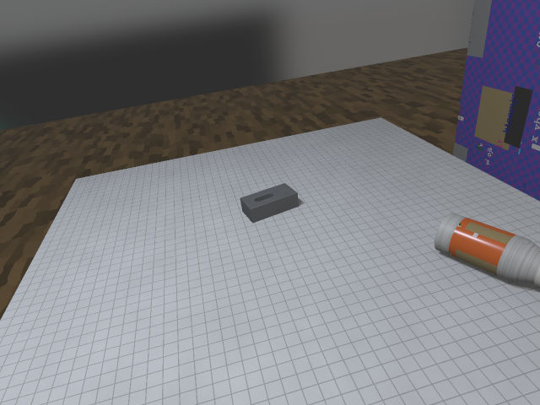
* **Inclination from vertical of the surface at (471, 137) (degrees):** 0
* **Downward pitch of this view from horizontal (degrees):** 30
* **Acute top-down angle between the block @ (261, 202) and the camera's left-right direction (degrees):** 26
